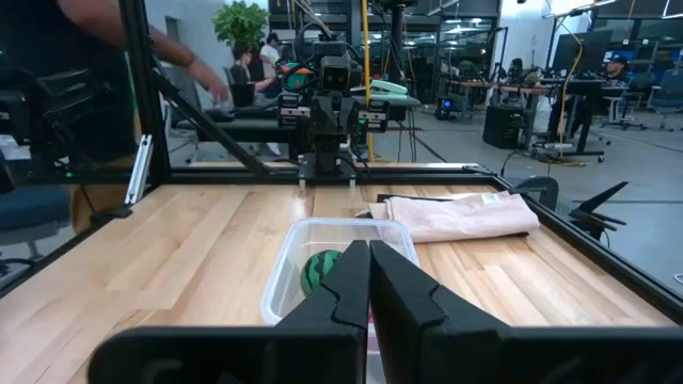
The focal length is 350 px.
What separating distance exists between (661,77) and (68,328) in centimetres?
639.1

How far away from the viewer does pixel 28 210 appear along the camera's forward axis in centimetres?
138.4

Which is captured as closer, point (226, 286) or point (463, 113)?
point (226, 286)

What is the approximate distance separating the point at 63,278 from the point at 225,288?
19.6cm

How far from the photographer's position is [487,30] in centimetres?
466.3

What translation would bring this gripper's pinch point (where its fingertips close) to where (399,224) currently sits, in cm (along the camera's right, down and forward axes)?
(5.2, 1.2, 25.6)

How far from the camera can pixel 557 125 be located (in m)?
4.280

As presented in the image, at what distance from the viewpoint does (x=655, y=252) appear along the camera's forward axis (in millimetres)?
2351

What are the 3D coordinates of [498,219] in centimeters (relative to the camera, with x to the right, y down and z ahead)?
(24.9, 3.7, 54.1)

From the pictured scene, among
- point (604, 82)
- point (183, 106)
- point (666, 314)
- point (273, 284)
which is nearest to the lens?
point (273, 284)

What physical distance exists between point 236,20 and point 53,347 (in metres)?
1.324

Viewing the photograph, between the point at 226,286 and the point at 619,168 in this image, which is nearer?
the point at 226,286

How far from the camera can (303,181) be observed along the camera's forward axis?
72.5 cm

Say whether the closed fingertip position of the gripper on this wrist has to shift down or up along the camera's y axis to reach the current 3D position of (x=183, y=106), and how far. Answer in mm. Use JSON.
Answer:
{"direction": "up", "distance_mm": 197}

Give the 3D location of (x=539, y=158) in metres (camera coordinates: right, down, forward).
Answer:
(2.501, -0.466, 4.313)

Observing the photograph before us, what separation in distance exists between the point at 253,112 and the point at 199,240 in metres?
0.776

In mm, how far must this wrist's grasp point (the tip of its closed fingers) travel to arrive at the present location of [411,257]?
206

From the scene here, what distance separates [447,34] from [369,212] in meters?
5.080

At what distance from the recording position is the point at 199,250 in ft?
1.564

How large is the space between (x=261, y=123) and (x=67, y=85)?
0.518m

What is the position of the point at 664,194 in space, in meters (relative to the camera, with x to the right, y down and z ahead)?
(3.146, -0.009, 3.325)

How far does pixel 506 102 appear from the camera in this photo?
15.485ft

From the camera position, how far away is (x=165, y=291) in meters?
0.388

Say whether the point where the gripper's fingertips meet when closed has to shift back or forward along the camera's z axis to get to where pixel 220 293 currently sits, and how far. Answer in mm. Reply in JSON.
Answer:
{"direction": "forward", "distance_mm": 277}

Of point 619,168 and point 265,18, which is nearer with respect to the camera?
point 265,18

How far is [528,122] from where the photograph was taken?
446.9 centimetres

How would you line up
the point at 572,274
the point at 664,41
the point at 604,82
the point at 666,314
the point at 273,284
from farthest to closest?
the point at 664,41 → the point at 604,82 → the point at 572,274 → the point at 666,314 → the point at 273,284
